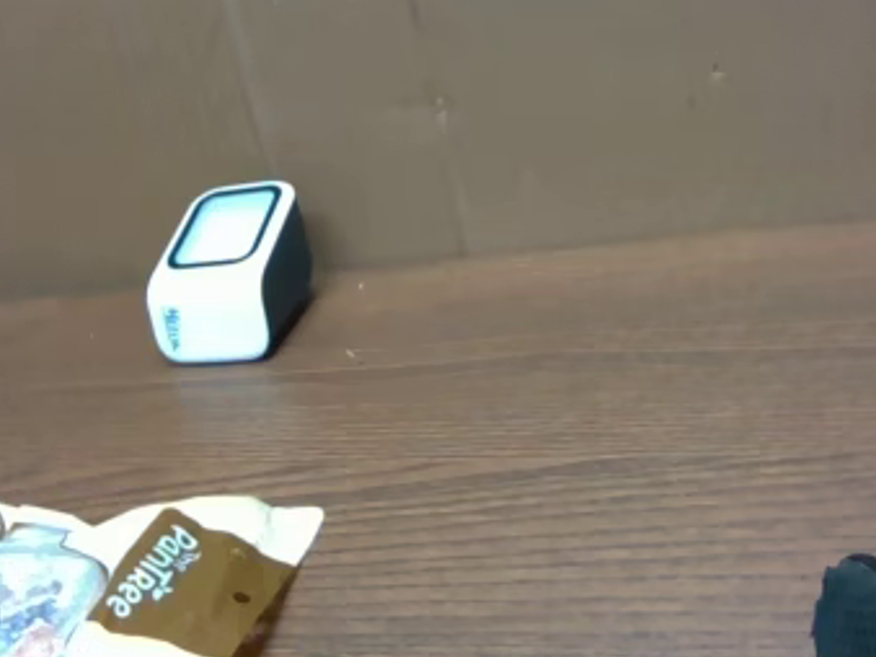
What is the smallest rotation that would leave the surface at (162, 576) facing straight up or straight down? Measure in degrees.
22
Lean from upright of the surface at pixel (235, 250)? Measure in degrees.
72
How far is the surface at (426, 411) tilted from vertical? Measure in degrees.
90
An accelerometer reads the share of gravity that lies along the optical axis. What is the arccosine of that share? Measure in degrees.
63
